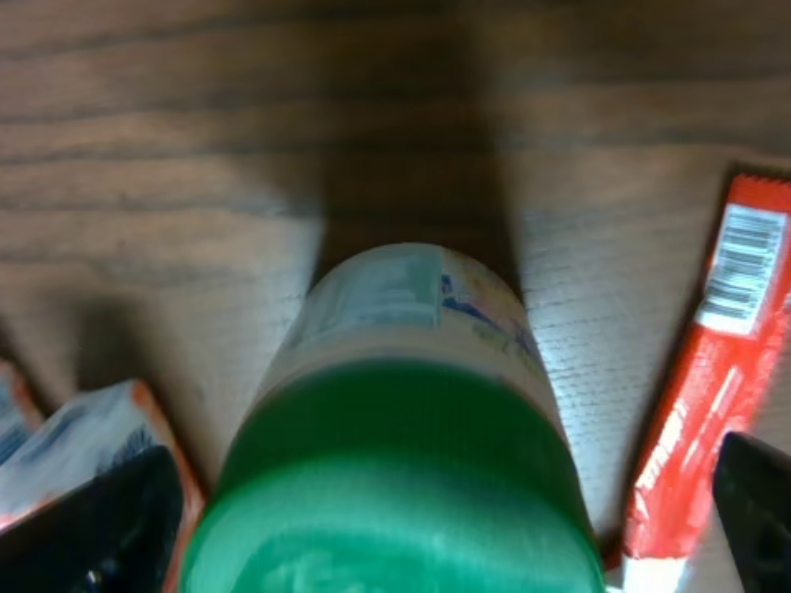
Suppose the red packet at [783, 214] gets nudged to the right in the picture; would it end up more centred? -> no
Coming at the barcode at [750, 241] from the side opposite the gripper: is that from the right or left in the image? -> right
